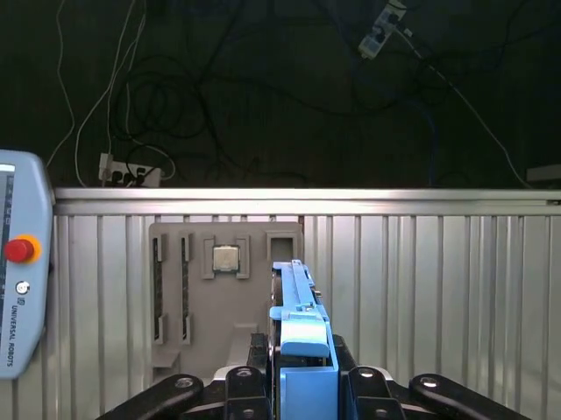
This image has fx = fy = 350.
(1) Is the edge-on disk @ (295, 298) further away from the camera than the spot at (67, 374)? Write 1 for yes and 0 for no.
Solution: 0
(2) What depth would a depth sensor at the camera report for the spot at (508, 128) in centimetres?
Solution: 134.8 cm.
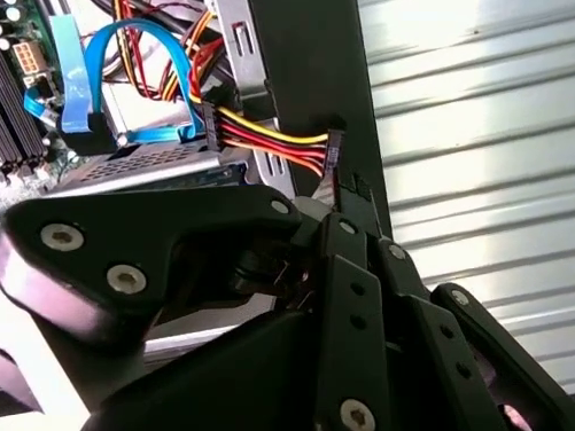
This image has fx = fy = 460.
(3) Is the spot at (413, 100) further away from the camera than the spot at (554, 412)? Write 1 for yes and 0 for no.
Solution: 1
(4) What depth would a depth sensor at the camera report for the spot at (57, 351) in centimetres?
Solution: 6.9 cm.
